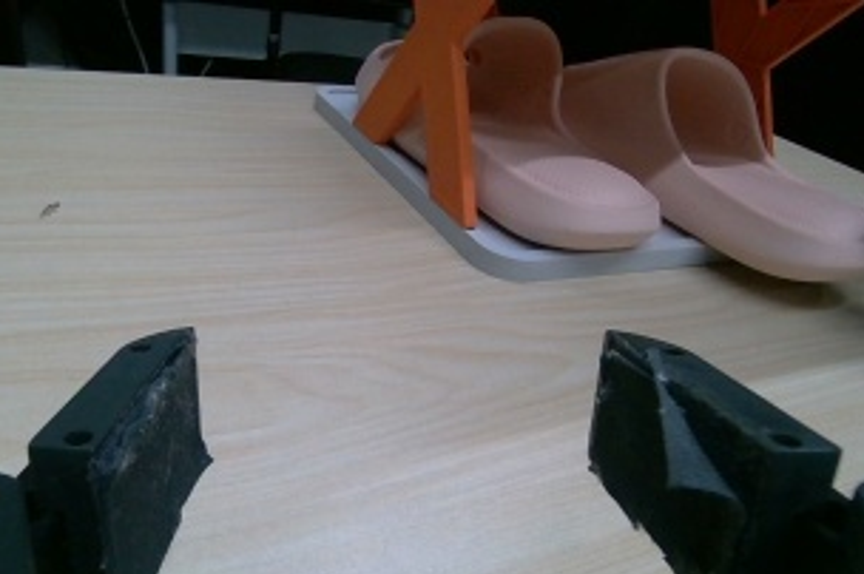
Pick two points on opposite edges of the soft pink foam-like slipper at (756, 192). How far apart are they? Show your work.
Real size ≈ 17.5 cm
Edge pixels: (608, 61), (853, 278)
Apparent size = √((853 − 608)² + (278 − 61)²) = 327 px
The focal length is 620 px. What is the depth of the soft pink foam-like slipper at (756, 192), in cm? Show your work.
Depth = focal length × real size / apparent size = 620 × 17.5 / 327 = 33.2 cm
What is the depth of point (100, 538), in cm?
6.9
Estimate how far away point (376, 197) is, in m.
0.351
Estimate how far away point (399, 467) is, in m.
0.192
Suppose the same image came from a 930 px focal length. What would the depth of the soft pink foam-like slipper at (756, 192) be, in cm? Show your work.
Depth = focal length × real size / apparent size = 930 × 17.5 / 327 = 49.8 cm
